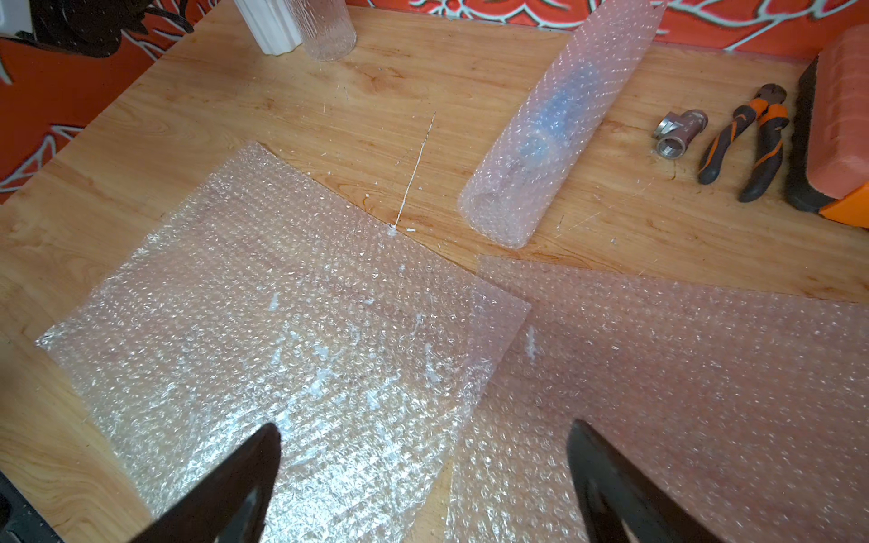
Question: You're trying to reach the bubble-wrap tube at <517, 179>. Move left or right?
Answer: Right

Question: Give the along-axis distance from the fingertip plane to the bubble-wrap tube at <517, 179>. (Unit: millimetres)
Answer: 207 mm

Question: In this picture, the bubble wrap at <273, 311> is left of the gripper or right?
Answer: Left

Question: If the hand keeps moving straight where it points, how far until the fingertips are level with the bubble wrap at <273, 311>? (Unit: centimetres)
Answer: 19.2 cm

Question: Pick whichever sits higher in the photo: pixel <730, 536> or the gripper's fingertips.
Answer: The gripper's fingertips

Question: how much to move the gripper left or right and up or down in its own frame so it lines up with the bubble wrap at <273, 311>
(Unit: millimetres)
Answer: Left by 156 mm; down by 90 mm

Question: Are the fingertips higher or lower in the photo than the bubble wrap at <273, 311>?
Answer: Lower

